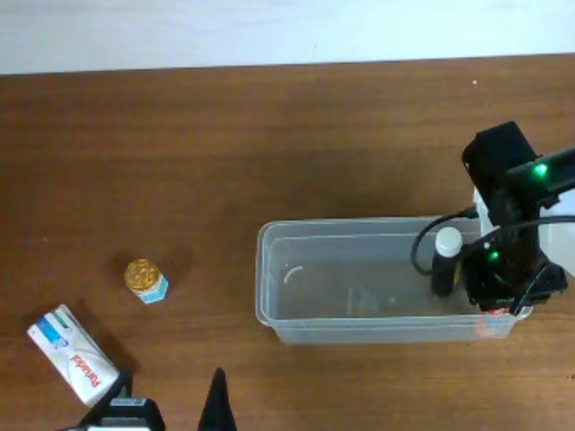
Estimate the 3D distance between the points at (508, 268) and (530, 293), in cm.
5.6
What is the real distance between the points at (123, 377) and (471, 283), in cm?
36.0
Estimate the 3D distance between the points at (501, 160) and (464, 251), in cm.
12.7
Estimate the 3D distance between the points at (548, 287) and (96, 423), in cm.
45.9
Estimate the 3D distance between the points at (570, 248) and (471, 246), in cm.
21.1
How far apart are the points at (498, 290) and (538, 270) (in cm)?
5.4
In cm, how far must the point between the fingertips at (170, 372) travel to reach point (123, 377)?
4.7
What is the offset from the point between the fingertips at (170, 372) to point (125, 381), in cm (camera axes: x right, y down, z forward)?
-4.7, 0.9, 0.4
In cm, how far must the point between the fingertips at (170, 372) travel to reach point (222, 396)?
6.1
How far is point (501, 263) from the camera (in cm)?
73.8
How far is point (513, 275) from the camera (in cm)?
74.0
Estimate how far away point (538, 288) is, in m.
0.779
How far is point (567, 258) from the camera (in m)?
0.599
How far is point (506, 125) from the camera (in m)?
0.702
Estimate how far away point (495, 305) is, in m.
0.782
